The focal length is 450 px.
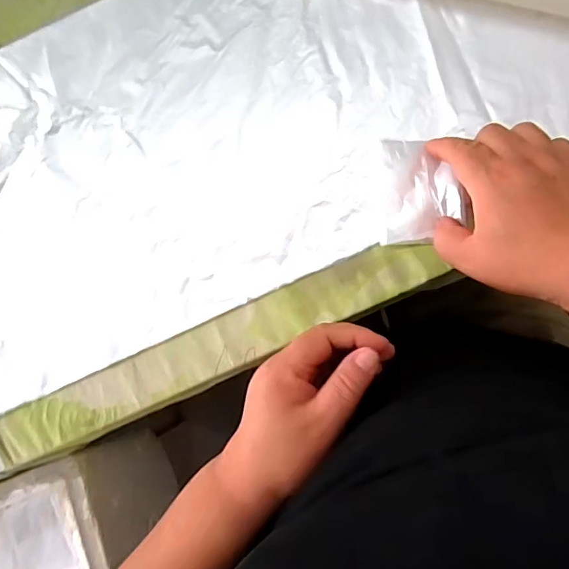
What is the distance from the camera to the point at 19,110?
0.43 metres

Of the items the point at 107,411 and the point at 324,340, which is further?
the point at 107,411

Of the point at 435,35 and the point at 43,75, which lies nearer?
the point at 435,35

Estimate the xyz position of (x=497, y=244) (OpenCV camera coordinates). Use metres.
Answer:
(0.134, -0.025, 0.264)

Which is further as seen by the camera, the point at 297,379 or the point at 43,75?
the point at 43,75

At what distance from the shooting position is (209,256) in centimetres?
38.0

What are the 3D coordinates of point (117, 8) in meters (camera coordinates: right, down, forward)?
(-0.149, -0.251, 0.416)

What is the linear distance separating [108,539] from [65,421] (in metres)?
0.14

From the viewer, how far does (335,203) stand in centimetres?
35.8

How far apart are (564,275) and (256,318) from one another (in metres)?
0.23

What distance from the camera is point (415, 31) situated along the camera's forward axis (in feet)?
1.15

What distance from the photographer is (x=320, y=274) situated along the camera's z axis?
14.11 inches

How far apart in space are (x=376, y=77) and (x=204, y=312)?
24.1 centimetres

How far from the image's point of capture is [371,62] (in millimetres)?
360

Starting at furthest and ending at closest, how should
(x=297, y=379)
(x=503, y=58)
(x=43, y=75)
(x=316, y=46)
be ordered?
(x=43, y=75) > (x=316, y=46) > (x=503, y=58) > (x=297, y=379)

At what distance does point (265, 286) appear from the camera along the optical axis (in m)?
0.37

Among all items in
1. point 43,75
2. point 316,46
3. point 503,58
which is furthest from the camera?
point 43,75

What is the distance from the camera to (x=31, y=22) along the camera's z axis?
44.7cm

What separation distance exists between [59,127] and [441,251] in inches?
13.80

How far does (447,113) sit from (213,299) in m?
0.24

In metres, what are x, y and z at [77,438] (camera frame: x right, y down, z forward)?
(-0.167, 0.125, 0.395)

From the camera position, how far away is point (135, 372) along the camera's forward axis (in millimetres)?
386

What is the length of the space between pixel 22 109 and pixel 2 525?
455 millimetres
